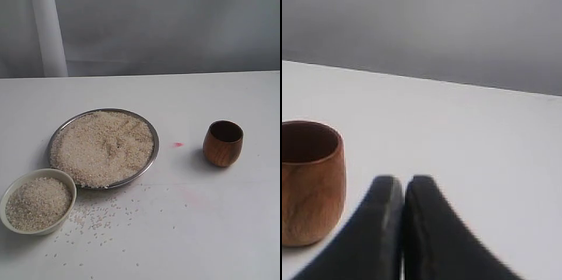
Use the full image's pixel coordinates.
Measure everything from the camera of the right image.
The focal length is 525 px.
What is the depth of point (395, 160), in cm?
52.8
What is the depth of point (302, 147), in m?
0.426
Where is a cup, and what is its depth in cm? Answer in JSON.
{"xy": [294, 183], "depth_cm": 36.2}
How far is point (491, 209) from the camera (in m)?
0.471
